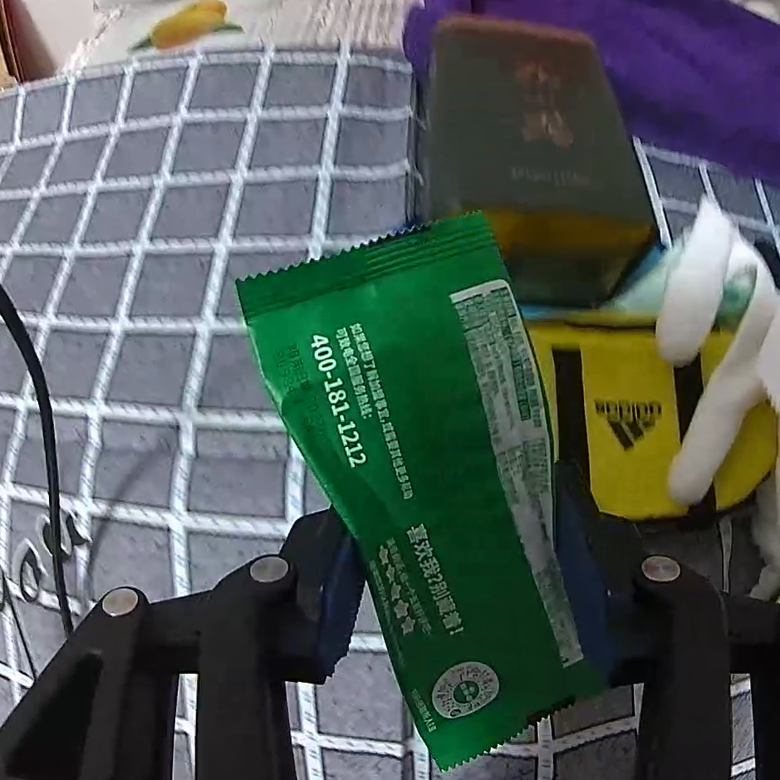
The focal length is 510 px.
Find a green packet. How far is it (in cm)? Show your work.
Position in the image: (426, 464)
Edges: (344, 524), (550, 440)
Size in the image = sqrt((550 - 344)^2 + (524 - 440)^2) = 222 px
Physical size: about 4.6 cm
Depth = focal length * physical size / size in the image = 510 * 4.6 / 222 = 10.6 cm
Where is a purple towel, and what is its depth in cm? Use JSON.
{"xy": [679, 74], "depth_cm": 30.1}
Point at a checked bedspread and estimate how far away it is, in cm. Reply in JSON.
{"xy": [139, 282], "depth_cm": 19.0}
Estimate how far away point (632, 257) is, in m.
0.177
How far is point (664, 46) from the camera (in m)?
0.317
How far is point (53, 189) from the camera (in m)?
0.202
